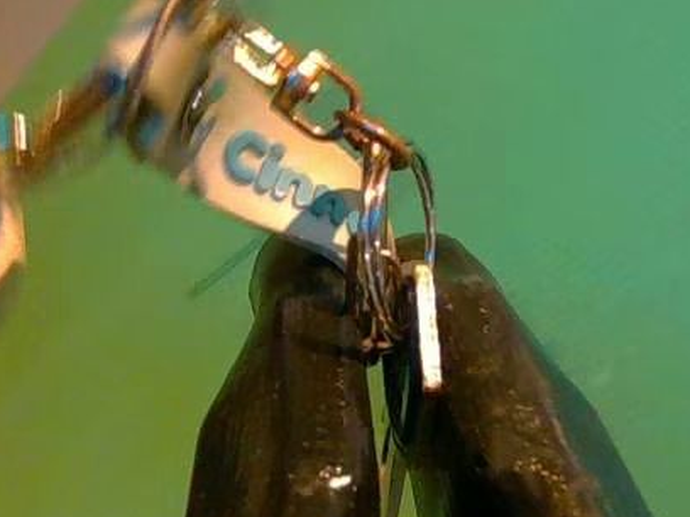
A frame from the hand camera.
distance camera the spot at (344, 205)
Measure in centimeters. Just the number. 8.4
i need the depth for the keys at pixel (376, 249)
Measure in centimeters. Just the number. 8.0
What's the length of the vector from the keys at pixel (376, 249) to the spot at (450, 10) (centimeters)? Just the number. 16.5
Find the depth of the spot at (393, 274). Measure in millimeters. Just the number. 79
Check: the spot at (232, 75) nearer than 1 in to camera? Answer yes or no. No.
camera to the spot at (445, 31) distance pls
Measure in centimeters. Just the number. 21.9
